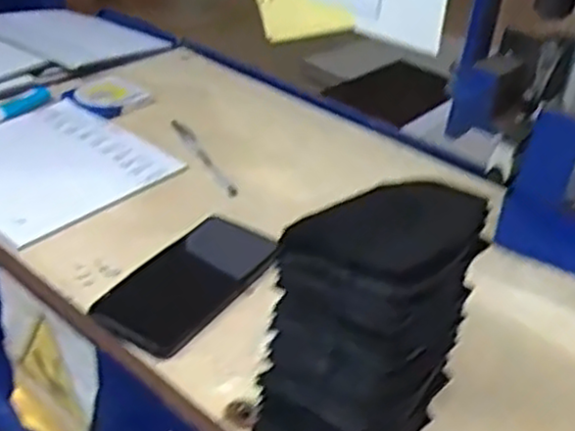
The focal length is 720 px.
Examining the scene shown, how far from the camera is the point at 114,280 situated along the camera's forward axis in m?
0.550

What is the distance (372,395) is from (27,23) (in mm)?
805

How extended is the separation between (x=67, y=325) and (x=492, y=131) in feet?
1.271

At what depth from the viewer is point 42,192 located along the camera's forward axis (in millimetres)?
625

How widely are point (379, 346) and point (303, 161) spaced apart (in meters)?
0.404

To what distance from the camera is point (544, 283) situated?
606mm

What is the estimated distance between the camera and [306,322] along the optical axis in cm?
38.5

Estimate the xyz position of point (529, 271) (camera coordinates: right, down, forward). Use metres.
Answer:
(0.204, 0.048, 0.615)

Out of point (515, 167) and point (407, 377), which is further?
point (515, 167)

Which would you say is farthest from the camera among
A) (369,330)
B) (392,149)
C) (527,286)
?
(392,149)

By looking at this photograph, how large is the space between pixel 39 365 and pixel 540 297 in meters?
0.413

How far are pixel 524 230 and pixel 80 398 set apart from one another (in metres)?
0.393

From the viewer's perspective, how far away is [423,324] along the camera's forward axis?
36.4 cm

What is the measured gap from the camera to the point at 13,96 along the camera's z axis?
0.776 m

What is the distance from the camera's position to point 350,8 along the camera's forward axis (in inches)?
29.71

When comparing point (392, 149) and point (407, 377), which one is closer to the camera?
point (407, 377)

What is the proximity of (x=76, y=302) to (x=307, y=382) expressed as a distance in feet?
0.716

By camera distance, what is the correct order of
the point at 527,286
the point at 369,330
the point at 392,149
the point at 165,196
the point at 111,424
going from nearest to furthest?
the point at 369,330
the point at 111,424
the point at 527,286
the point at 165,196
the point at 392,149

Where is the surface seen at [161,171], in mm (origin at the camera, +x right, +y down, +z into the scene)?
(-122, -42, 689)

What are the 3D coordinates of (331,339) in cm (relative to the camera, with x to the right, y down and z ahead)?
(2.3, 6.5, 37.9)

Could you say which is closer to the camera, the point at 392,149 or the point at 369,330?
the point at 369,330

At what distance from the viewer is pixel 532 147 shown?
60.1 centimetres

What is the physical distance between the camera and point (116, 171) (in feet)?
2.204
